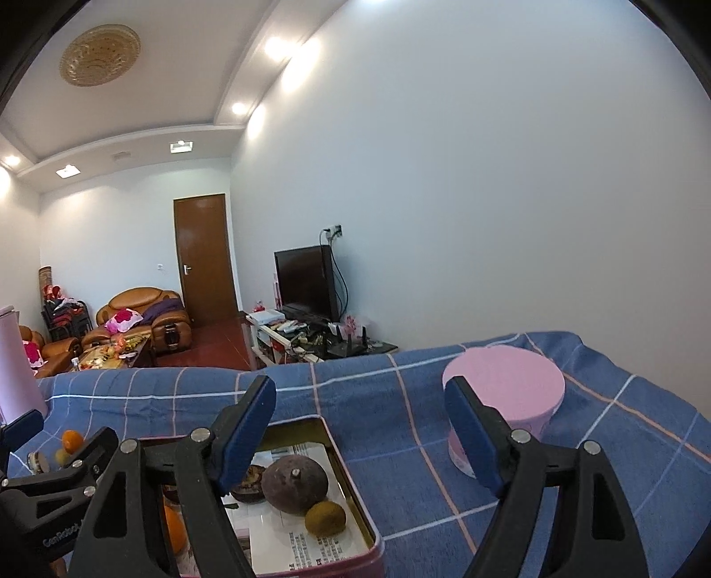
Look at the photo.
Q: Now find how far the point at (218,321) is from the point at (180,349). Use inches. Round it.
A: About 51 inches.
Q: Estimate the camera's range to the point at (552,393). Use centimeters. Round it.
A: About 16 centimeters.
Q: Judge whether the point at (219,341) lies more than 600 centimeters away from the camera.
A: No.
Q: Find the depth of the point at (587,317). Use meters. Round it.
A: About 0.62 meters.
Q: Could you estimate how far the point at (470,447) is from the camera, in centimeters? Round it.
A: About 8 centimeters.
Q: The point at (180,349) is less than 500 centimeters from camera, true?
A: Yes.
